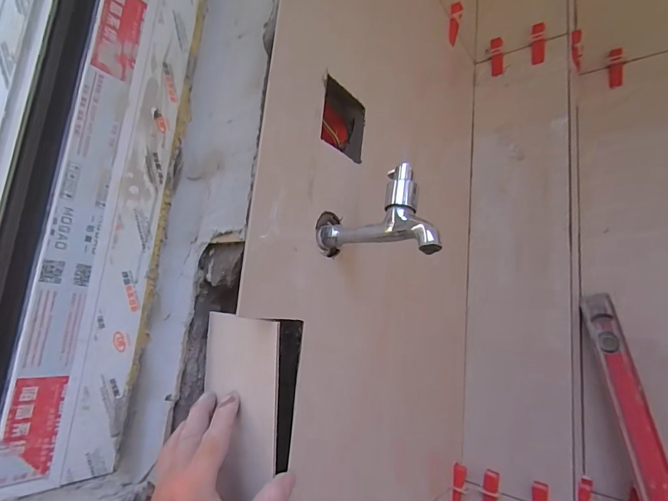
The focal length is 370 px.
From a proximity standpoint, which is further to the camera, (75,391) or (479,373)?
(479,373)

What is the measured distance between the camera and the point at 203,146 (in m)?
0.399

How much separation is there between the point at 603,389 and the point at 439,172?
470 millimetres

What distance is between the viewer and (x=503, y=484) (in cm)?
58.6

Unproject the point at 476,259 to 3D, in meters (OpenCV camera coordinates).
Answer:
(0.259, 0.017, 0.678)

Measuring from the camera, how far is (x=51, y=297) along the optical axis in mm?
332

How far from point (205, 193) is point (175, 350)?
0.160m

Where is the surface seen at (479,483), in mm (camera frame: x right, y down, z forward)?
(238, 380, 608)

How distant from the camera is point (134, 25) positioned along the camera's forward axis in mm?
394

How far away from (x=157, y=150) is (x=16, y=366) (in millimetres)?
241

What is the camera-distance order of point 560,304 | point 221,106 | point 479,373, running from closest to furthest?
point 221,106 → point 560,304 → point 479,373

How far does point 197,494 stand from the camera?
0.265m

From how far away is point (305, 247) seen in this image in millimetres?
346

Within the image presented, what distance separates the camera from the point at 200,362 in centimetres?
38.1

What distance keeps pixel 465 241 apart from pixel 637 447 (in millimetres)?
398

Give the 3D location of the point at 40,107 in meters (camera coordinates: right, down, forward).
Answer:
(-0.290, -0.141, 0.368)

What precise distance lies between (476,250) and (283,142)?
0.472 m

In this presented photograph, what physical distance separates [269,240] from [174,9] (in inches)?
12.63

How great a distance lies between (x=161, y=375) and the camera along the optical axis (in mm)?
365

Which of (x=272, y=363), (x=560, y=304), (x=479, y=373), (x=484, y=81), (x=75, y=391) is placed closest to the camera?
(x=272, y=363)

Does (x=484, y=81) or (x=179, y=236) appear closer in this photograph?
(x=179, y=236)

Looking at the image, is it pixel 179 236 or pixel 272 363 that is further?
pixel 179 236

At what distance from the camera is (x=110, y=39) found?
375mm
